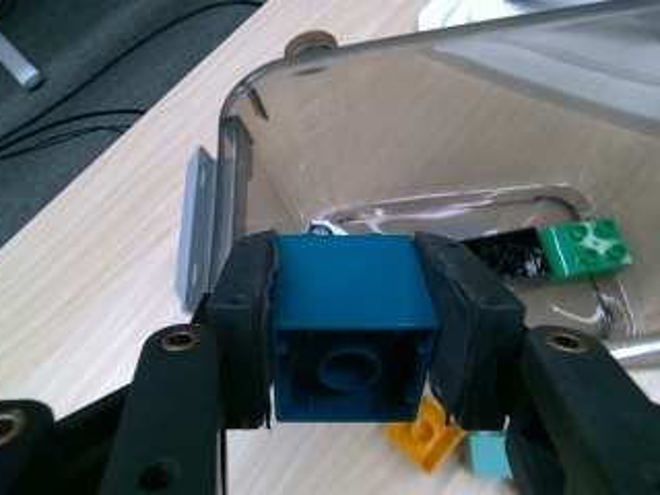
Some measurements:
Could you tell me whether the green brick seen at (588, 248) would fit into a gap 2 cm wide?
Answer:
nope
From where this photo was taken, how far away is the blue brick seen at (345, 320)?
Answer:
8.3 cm
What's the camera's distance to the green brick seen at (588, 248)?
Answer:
26.4 cm
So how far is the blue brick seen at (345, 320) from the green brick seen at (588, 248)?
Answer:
24.2 cm
